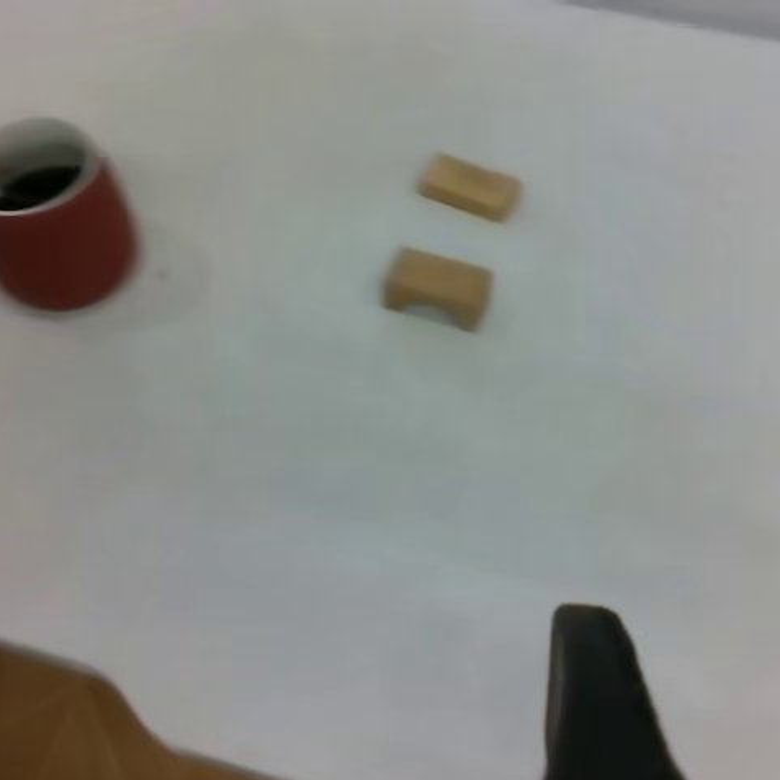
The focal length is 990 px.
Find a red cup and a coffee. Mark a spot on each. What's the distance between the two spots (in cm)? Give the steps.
Red cup: pixel (59, 254), depth ≈ 52.0 cm
Coffee: pixel (38, 187), depth ≈ 54.7 cm
Gap across the image ≈ 4.5 cm
Depth gap = 54.7 - 52.0 = 2.7 cm
Total distance = sqrt(gap across the image^2 + depth gap^2) = sqrt(4.5^2 + 2.7^2) = 5.2 cm
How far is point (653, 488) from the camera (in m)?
0.512
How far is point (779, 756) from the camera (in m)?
0.443
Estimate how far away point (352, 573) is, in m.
0.485
